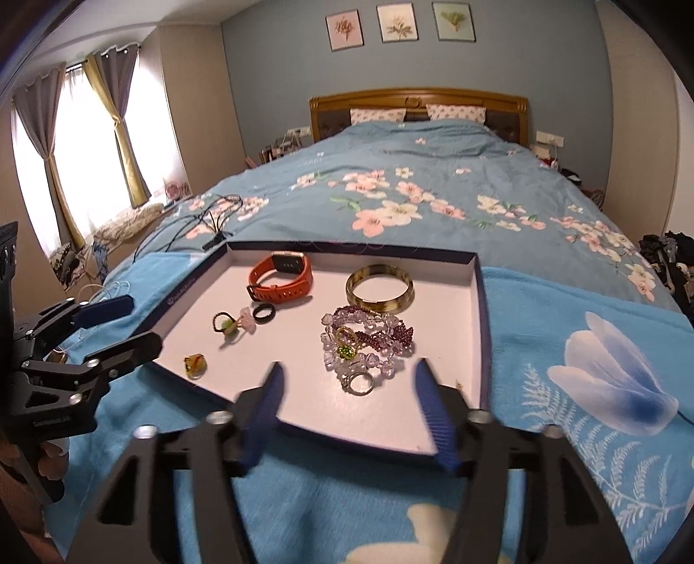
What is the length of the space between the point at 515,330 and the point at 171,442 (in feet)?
0.757

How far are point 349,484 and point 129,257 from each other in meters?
1.099

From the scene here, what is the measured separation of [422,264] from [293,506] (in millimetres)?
227

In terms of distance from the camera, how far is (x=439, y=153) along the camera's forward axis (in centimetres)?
116.0

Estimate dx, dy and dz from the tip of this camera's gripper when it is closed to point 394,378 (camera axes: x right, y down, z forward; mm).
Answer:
(31, 17, 47)

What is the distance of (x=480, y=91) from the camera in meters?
1.330

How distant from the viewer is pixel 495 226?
49.0cm

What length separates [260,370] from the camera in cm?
19.4

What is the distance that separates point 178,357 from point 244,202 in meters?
0.832

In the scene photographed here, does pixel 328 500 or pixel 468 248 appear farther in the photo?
pixel 468 248

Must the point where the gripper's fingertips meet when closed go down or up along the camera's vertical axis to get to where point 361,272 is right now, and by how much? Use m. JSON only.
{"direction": "up", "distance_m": 0.064}

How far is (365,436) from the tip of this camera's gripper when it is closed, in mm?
49

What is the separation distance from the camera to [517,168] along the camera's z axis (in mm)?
909

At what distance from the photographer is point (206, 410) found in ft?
0.552

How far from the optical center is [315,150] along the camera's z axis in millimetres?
1405

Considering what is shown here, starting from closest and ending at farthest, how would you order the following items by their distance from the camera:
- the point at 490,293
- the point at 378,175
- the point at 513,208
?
the point at 490,293, the point at 513,208, the point at 378,175

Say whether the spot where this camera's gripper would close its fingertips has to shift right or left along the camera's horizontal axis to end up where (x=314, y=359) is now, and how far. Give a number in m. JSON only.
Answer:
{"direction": "left", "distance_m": 0.027}

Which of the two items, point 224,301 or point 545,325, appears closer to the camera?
point 545,325

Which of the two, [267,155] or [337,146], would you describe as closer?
[337,146]

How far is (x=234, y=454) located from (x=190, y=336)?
0.707 feet

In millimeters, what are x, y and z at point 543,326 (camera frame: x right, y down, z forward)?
(167, 22, 182)

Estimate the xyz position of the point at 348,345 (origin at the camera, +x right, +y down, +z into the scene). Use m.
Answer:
(0.000, 0.033, 0.195)

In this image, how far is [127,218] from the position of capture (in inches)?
60.14

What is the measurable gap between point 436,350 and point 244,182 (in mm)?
1202

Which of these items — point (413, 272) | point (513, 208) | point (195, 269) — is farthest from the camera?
point (513, 208)

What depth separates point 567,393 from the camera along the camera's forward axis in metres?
0.134

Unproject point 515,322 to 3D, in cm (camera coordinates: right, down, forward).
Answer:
(14.0, 1.8, 19.2)
